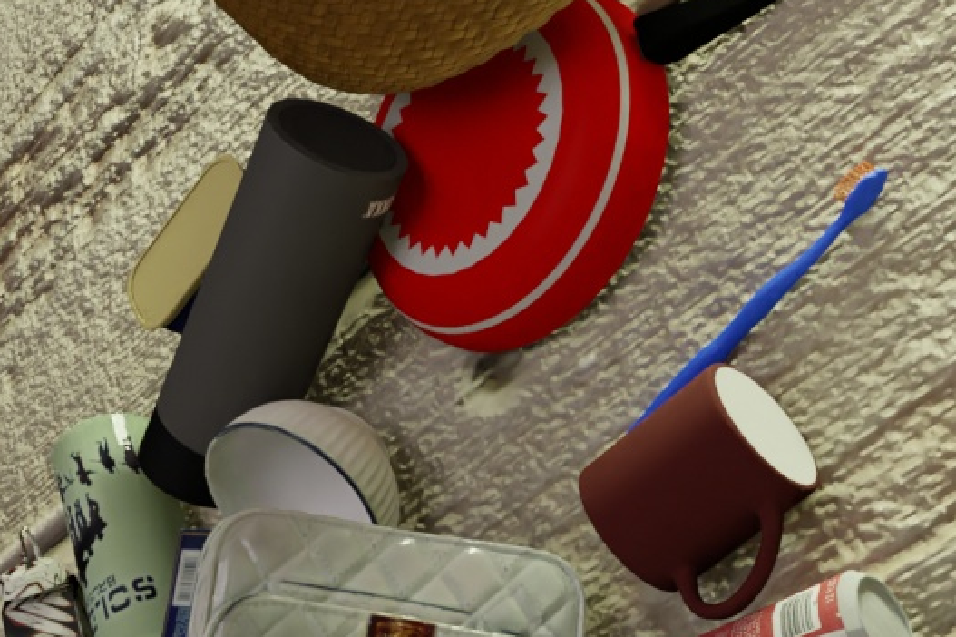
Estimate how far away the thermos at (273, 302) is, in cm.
96.9
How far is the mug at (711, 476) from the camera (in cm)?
75.9
